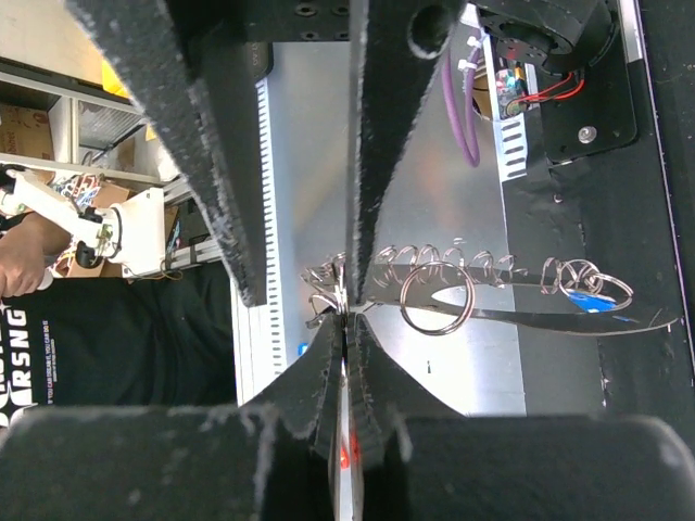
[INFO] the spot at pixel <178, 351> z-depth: 0.961 meters
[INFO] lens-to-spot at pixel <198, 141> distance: 0.097 meters
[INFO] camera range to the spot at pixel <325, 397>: 0.081 meters
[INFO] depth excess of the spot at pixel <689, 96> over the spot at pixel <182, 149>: 0.245 meters
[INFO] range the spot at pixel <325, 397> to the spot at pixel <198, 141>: 0.058 meters
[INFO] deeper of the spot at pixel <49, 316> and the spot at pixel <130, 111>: The spot at pixel <130, 111>
